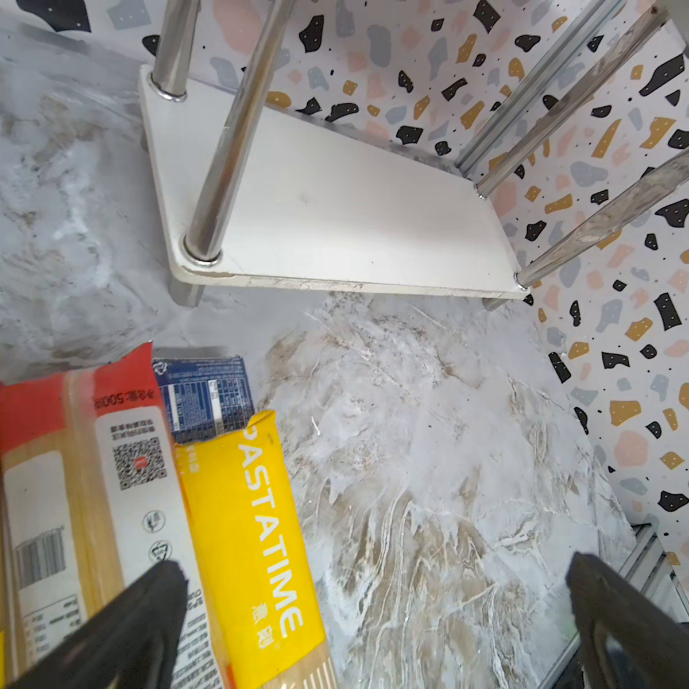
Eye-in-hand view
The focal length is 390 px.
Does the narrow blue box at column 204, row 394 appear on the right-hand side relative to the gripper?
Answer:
No.
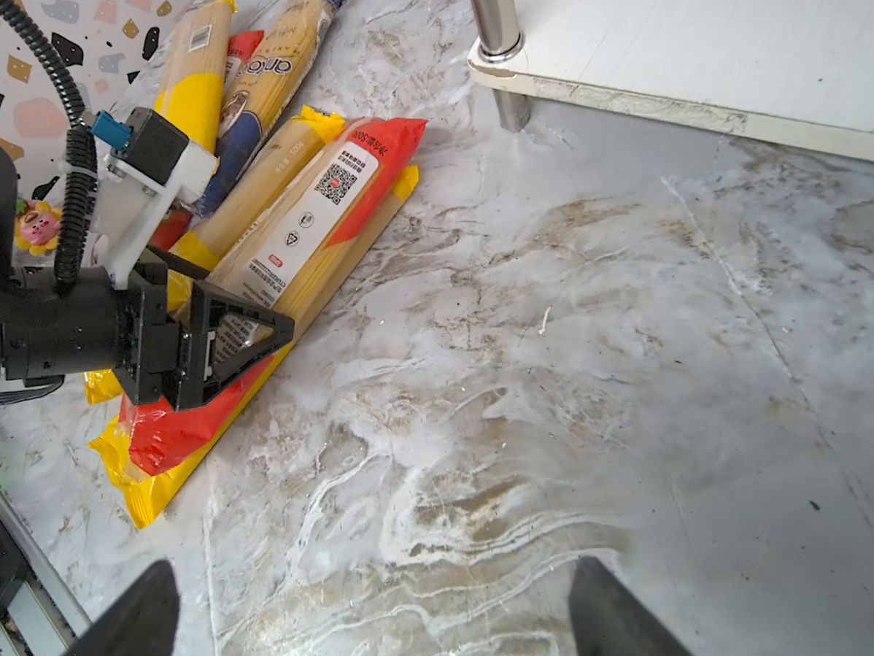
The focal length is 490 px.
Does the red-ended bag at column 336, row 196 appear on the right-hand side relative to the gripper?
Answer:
No.
